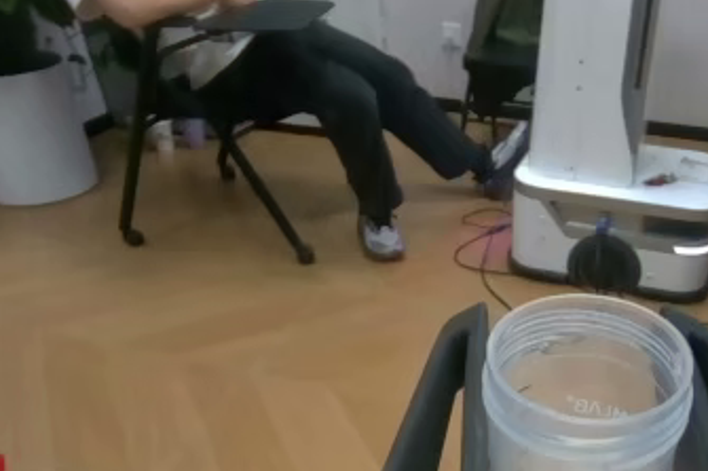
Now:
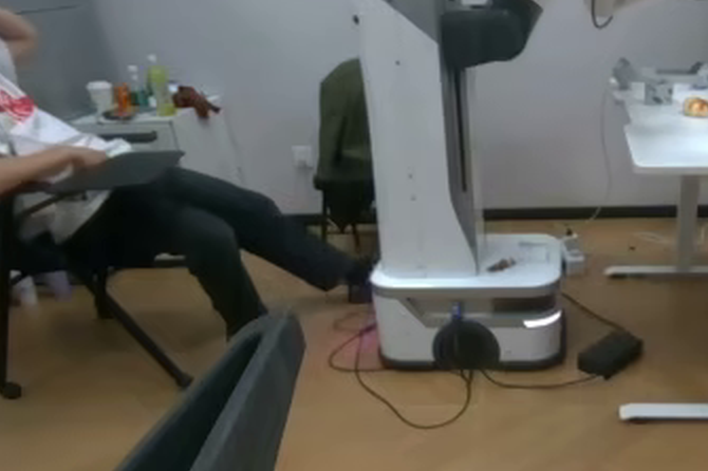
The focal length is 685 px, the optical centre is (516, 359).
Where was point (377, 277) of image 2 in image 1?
[521, 173]
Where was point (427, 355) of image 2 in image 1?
[561, 267]
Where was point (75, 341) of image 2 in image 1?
[203, 195]
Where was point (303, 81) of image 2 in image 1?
out of view
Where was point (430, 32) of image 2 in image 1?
out of view
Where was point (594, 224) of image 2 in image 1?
out of view
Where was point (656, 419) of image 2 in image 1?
out of view
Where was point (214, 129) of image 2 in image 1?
out of view
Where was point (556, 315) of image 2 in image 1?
out of view
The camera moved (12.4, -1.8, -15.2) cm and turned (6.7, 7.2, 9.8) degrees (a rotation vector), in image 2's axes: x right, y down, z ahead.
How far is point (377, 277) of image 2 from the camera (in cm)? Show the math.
In image 1: (521, 173)
Lens distortion: small
With the camera's turn undone = (521, 173) rotated by (-6.7, -7.2, -9.8) degrees = (411, 264)
Shift in x = 411 - 377 = 34 px
Pixels from centre = 411 - 516 = -105 px
Depth = (focal length * move right - pixels from centre * move ahead) / shift = (685 * 12.4 - (-105) * (-15.2)) / 34 = (8494 - 1596) / 34 = 6898 / 34 = 202.9 cm
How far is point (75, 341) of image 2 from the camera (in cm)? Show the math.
In image 1: (203, 195)
Lens distortion: small
With the camera's turn undone = (203, 195) rotated by (-6.7, -7.2, -9.8) degrees = (80, 335)
Shift in y = 335 - 341 = -6 px, too small to triangulate
Depth by eye: about 241.9 cm
